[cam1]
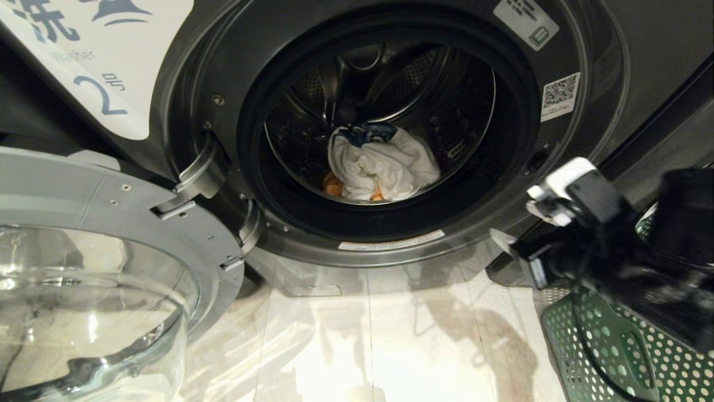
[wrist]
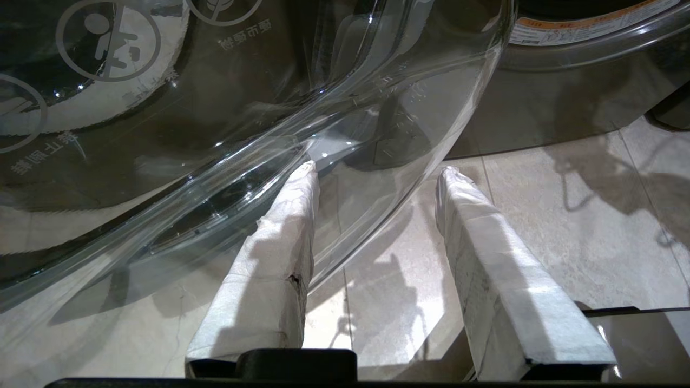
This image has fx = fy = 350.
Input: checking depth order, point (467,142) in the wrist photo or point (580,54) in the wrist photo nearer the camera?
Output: point (580,54) in the wrist photo
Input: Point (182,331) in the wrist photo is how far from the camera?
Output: ~26.5 in
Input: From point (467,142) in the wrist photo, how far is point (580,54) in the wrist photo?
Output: ~9.5 in
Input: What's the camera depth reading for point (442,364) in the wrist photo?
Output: ~25.1 in
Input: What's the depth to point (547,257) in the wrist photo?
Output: ~27.6 in
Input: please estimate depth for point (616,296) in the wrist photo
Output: ~26.3 in
